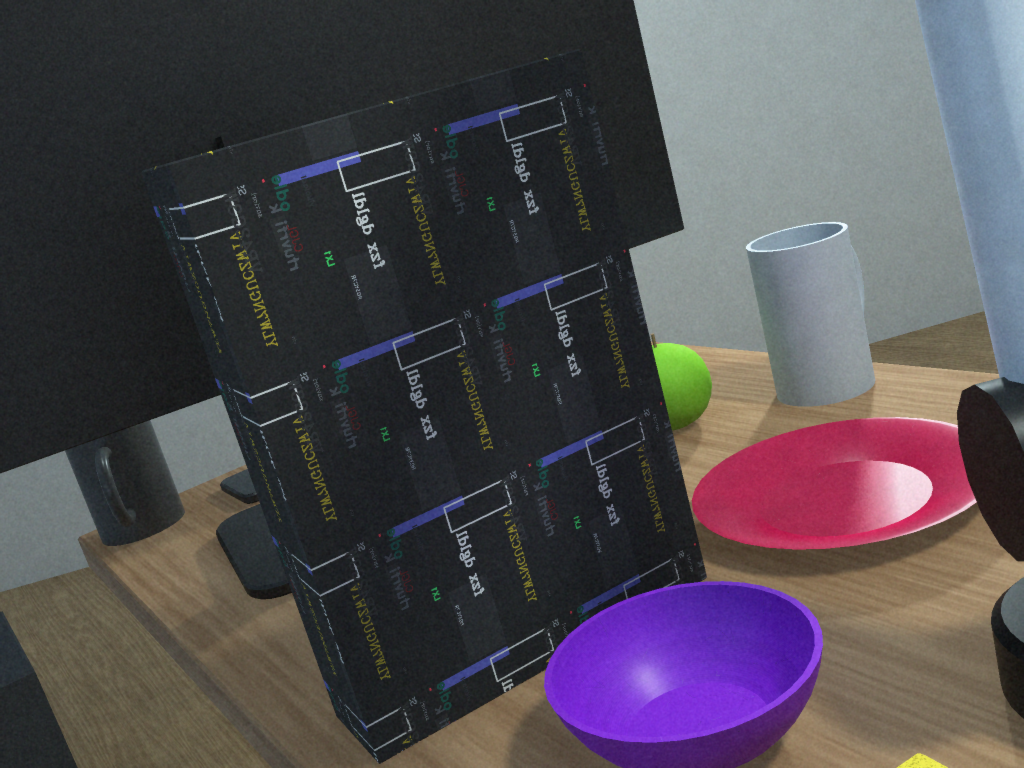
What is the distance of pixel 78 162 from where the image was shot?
66.8cm

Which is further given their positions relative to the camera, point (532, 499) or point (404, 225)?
point (532, 499)

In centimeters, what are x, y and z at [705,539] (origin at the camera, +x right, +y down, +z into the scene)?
(10.8, 8.7, 60.3)

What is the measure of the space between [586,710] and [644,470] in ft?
0.429

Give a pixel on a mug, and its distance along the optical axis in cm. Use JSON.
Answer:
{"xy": [127, 485], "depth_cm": 84.9}

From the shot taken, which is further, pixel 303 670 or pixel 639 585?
pixel 303 670

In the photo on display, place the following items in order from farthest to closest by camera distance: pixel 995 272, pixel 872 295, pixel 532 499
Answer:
pixel 872 295 → pixel 532 499 → pixel 995 272

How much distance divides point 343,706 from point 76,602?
8.893 feet

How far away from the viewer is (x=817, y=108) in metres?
3.034

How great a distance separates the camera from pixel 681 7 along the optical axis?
2.930 meters

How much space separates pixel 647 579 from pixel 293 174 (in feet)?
0.865

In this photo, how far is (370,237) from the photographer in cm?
44.8

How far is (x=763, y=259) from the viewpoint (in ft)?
2.401

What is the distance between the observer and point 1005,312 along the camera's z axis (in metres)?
0.362

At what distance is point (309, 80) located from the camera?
28.22 inches

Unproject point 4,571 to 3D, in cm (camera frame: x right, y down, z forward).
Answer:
(-149.0, 55.0, 316.5)

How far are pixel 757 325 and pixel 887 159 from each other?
59.5 centimetres

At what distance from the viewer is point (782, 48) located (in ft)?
9.785
